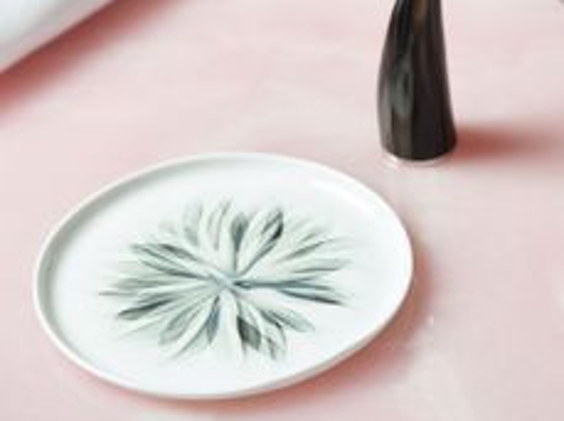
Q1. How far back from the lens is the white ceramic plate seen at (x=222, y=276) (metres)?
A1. 1.25 m

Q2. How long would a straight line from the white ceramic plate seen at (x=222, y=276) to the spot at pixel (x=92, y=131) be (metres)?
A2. 0.11 m

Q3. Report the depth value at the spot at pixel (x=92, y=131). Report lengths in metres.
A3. 1.34 m

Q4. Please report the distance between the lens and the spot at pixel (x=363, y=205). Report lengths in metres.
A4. 1.29 m

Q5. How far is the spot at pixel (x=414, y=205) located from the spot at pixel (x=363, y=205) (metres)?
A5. 0.02 m

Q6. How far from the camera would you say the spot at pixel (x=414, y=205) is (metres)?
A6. 1.29 m

